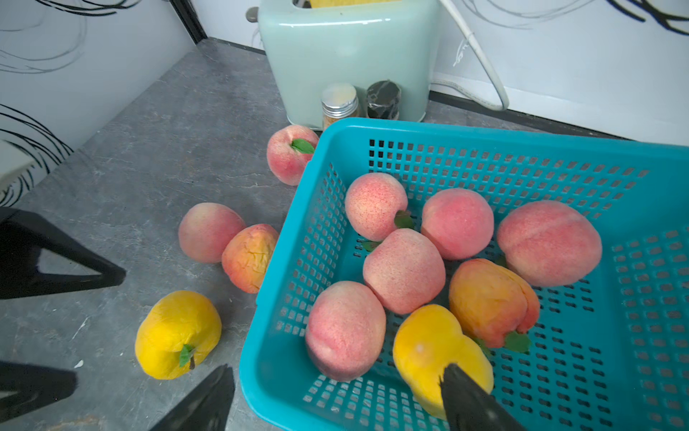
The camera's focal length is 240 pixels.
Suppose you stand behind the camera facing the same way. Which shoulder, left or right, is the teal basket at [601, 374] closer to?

right

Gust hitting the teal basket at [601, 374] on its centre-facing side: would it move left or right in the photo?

right

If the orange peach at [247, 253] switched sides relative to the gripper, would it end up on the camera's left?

no

